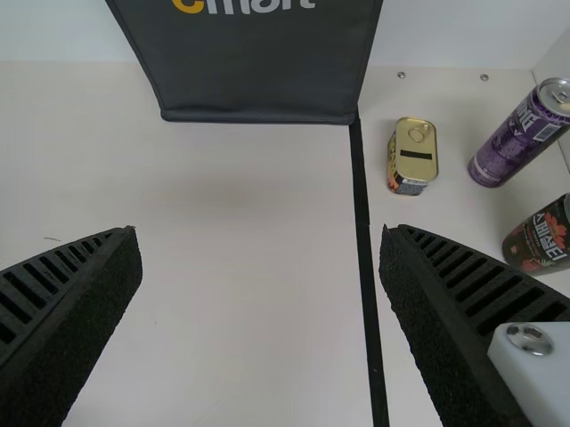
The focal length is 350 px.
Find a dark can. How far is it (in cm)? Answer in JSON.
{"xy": [535, 246], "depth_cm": 39.2}
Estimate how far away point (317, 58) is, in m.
0.436
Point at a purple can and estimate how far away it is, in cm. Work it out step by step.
Position in the image: (539, 120)
Edge pixels: (508, 117), (542, 151)
Size in pixels = sqrt((542 - 508)**2 + (151 - 117)**2) = 48 px
Real size ~ 5.6 cm
Distance from the camera = focal length * real size / size in pixels = 350 * 5.6 / 48 = 40.8 cm
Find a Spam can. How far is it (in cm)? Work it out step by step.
Position in the image: (412, 146)
Edge pixels: (412, 118), (412, 195)
Size in pixels = 195 - 118 = 77 px
Real size ~ 10.9 cm
Distance from the camera = focal length * real size / size in pixels = 350 * 10.9 / 77 = 49.5 cm
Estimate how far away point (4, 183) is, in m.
0.486
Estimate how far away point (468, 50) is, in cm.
56.8
